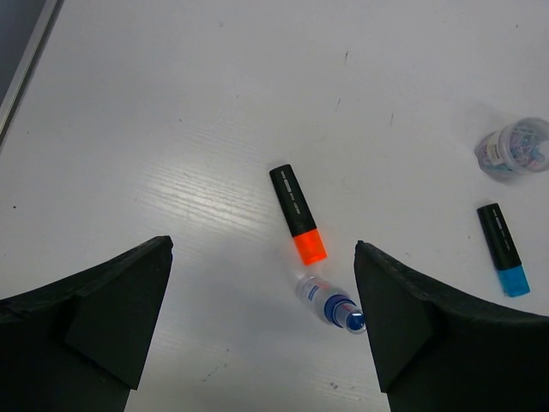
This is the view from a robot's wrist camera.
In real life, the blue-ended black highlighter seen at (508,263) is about 10cm long.
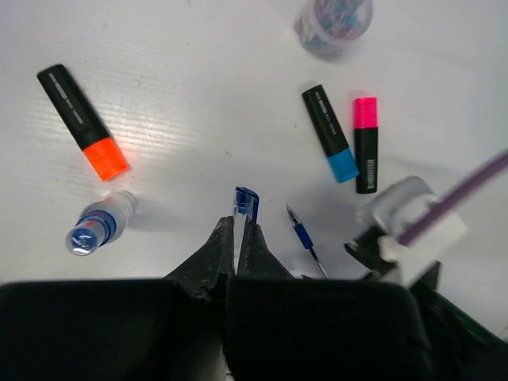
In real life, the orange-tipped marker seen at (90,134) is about 10cm long.
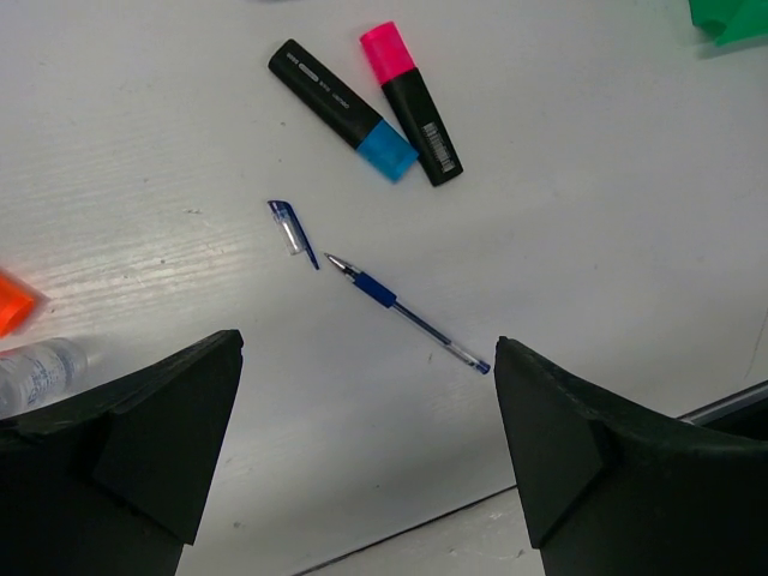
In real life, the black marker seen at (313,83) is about 10cm long.
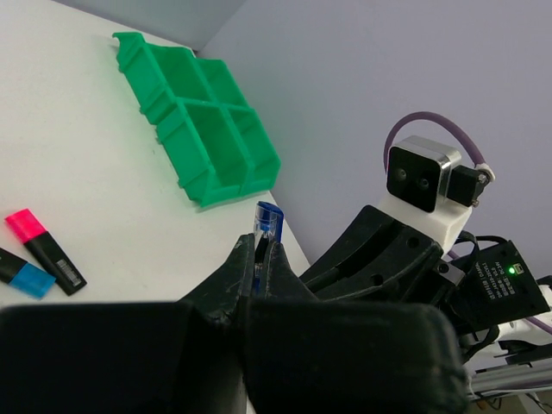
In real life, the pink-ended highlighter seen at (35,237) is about 10cm long.
